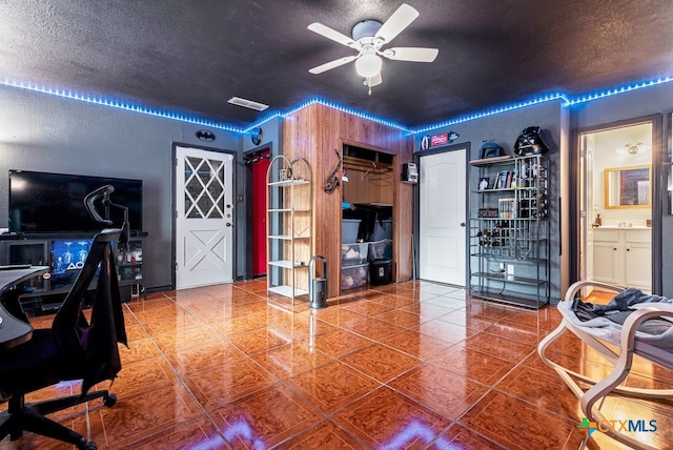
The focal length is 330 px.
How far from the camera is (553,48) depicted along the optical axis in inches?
113

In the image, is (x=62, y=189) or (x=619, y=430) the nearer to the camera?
(x=619, y=430)

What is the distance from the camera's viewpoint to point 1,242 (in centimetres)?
335

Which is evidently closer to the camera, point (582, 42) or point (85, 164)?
point (582, 42)

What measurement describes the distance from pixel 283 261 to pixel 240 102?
216cm

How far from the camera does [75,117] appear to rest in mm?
4102

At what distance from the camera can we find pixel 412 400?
191cm

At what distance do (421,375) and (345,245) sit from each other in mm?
2626

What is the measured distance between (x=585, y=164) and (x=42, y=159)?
6833 mm

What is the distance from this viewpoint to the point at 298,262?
14.2 ft

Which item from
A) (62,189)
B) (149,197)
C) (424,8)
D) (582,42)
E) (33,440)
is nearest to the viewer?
(33,440)

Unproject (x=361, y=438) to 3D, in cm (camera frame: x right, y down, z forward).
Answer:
(12, 103, 157)

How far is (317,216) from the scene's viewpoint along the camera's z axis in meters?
4.20

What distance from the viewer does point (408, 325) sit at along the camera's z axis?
324 centimetres

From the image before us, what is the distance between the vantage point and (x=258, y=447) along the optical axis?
152cm

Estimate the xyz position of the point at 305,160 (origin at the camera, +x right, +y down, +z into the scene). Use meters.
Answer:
(-0.41, -0.86, 4.31)

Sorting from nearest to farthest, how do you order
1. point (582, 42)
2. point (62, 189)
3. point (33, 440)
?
point (33, 440)
point (582, 42)
point (62, 189)

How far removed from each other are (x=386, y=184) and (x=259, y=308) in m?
3.04

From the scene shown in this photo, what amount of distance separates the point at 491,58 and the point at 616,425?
2960mm

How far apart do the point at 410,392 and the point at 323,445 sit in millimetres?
689

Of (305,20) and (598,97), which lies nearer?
(305,20)

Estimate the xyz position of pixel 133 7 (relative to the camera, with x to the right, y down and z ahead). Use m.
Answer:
(-1.47, -1.56, 2.35)

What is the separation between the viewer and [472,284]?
4766 millimetres
